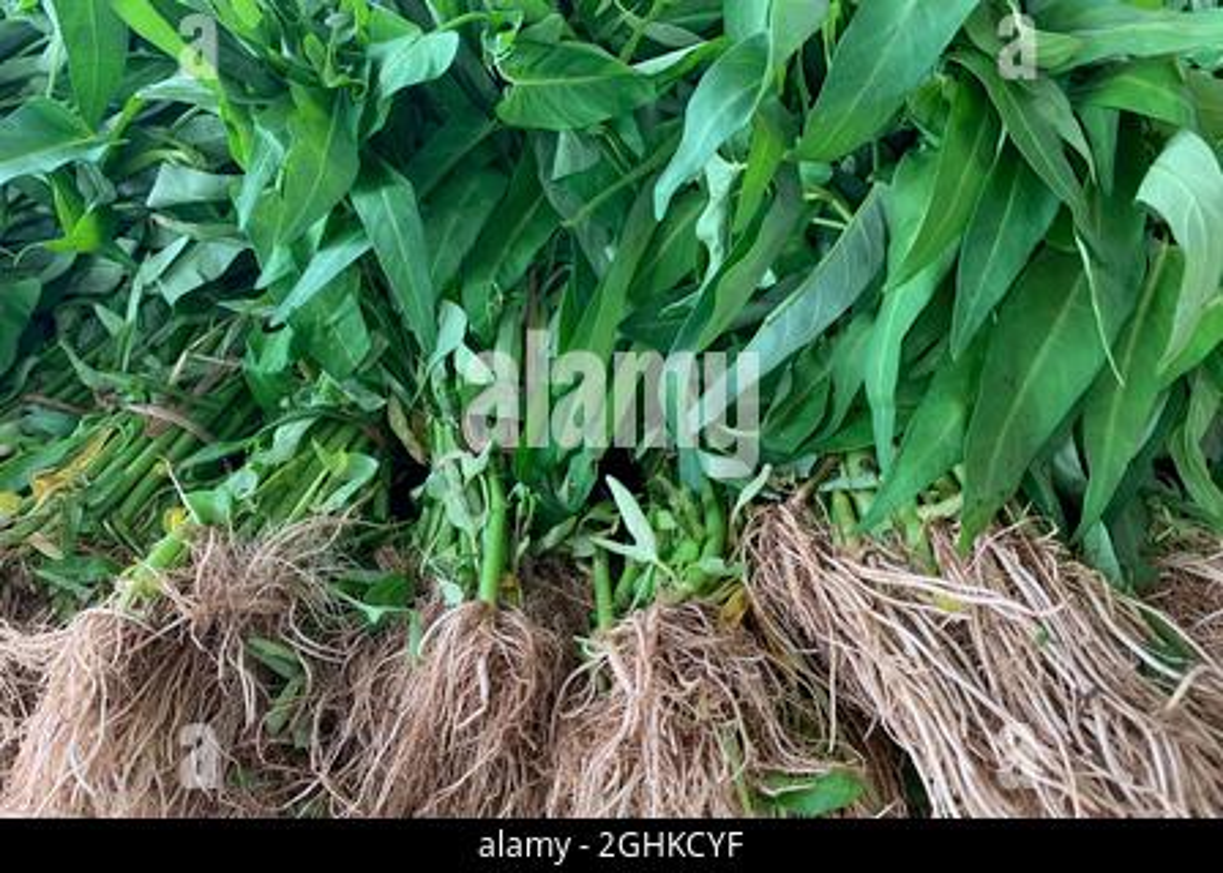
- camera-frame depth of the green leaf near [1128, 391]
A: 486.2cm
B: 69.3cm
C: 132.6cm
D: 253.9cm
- B
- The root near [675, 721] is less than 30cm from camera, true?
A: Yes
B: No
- B
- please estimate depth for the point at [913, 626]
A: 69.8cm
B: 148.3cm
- A
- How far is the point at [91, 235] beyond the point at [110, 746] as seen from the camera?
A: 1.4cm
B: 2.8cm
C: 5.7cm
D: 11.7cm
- D
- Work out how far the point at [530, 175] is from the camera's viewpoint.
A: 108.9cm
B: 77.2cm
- B
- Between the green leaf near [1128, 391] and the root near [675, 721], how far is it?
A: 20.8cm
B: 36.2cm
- A
